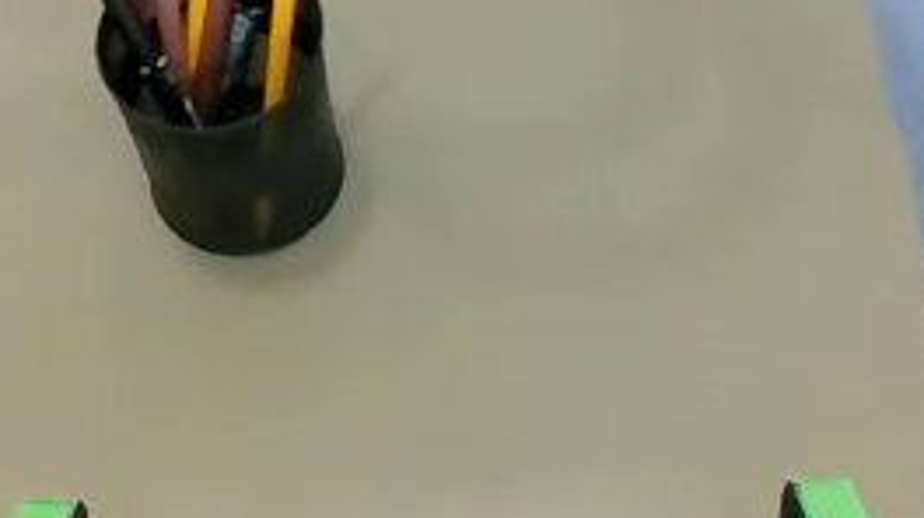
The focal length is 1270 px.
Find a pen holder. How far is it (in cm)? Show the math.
Position in the image: (243, 183)
Opposite edges: (136, 147), (331, 106)
Apparent size = √((331 - 136)² + (147 - 106)²) = 199 px
Physical size ≈ 7.4 cm
Depth = focal length × physical size / apparent size = 1270 × 7.4 / 199 = 47.2 cm
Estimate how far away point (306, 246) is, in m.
0.511
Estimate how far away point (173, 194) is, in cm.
47.9
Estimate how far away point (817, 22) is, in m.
0.562
